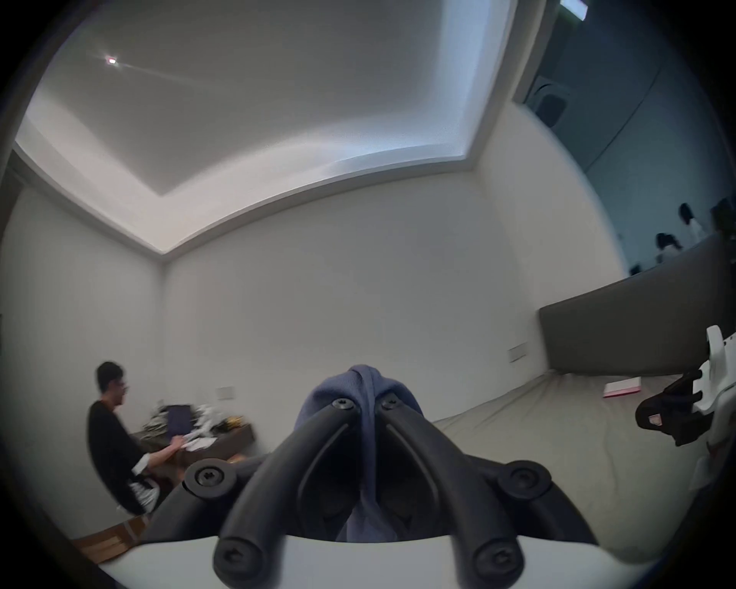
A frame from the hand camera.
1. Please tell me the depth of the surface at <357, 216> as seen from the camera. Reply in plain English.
Seen from the camera, the surface at <357, 216> lies at a depth of 1.62 metres.
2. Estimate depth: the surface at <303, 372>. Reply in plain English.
The distance between the camera and the surface at <303, 372> comes out to 1.38 metres.
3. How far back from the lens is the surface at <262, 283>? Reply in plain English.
Relative to the camera, the surface at <262, 283> sits at a depth of 1.54 metres.
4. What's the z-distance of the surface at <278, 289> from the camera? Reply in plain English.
Measured from the camera, the surface at <278, 289> is 1.52 metres away.
